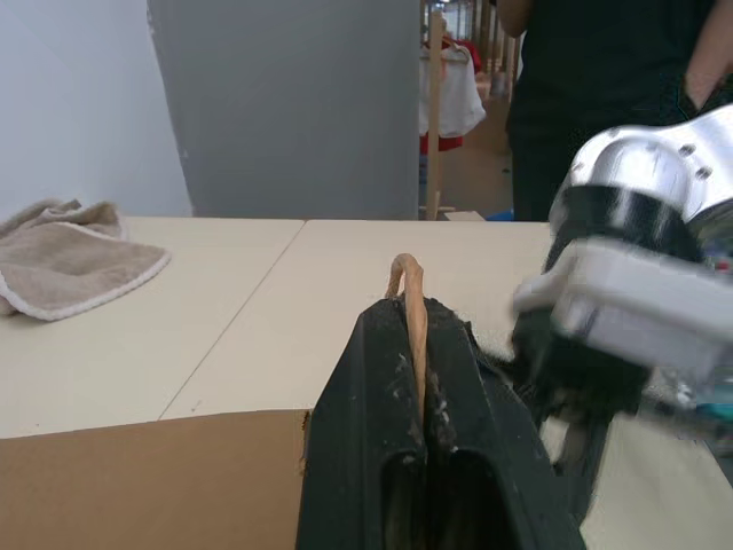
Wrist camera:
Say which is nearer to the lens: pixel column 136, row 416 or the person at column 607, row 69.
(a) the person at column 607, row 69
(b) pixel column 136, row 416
b
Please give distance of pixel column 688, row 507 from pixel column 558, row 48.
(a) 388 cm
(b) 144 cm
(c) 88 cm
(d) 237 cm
c
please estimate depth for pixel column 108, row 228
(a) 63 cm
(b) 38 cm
a
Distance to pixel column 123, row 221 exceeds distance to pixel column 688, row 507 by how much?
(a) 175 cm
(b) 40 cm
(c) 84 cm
b
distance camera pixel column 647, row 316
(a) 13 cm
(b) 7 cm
a
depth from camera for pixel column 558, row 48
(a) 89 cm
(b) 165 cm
a
